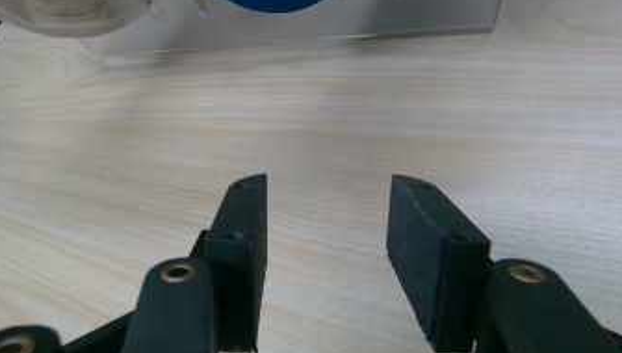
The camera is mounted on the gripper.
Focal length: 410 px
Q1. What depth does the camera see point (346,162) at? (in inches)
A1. 7.0 in from the camera.

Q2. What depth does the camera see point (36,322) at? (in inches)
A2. 8.1 in from the camera.

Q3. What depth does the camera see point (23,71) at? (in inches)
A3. 15.0 in from the camera.

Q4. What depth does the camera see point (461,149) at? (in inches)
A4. 6.3 in from the camera.

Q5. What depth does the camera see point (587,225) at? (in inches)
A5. 5.1 in from the camera.

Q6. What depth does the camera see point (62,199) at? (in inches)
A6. 9.8 in from the camera.

